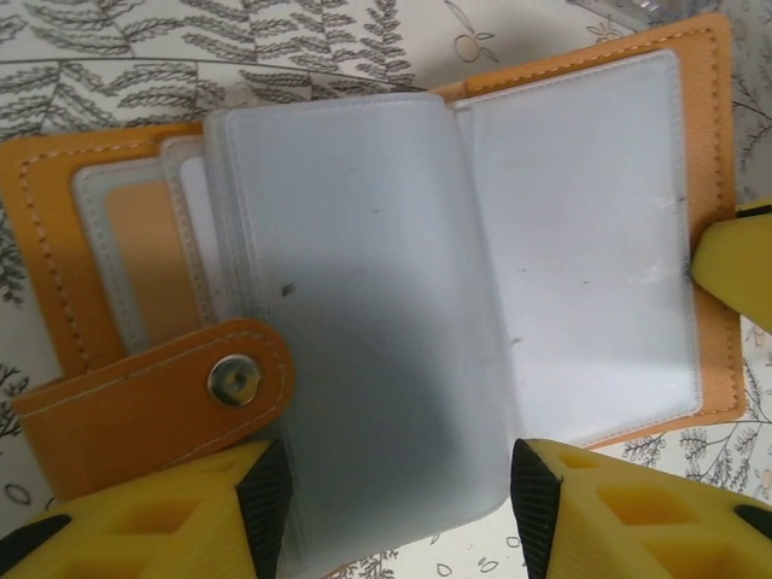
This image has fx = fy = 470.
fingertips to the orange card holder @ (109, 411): 5.3 centimetres
